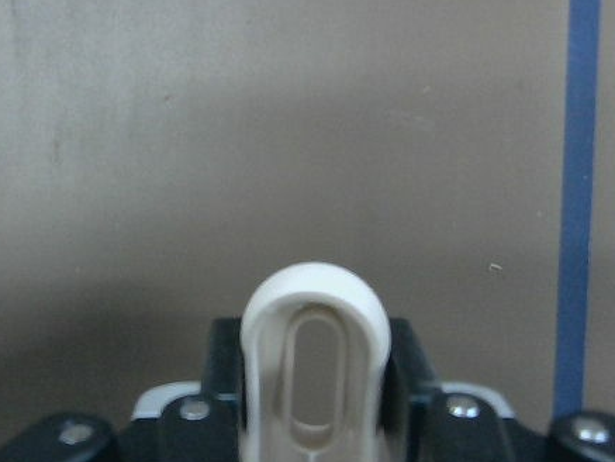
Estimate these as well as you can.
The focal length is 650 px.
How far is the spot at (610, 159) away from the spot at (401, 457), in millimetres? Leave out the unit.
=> 137
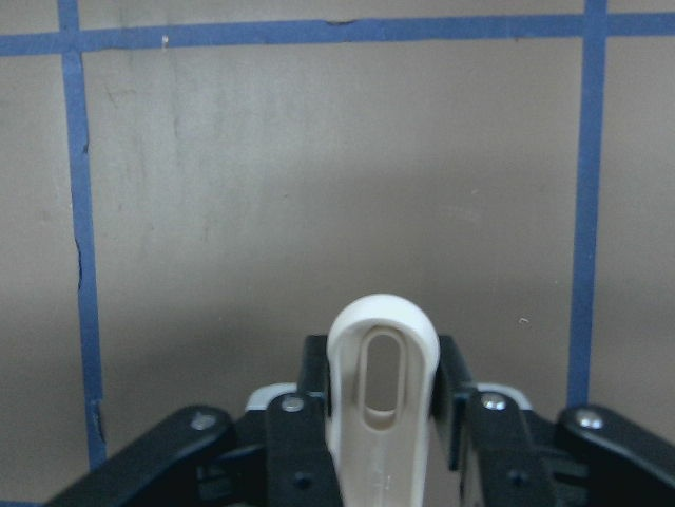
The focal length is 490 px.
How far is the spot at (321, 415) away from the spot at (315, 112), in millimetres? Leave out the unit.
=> 153
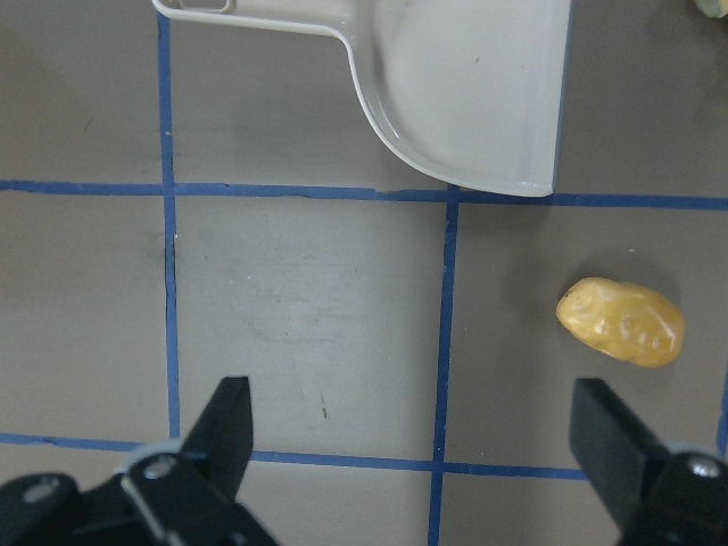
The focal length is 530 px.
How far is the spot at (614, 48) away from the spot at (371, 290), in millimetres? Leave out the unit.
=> 301
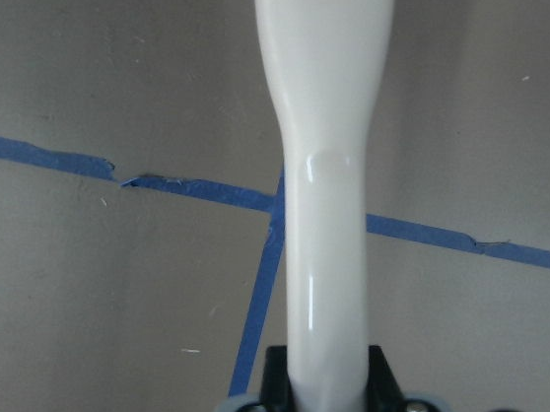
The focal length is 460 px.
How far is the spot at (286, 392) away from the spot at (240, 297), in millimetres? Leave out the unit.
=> 121
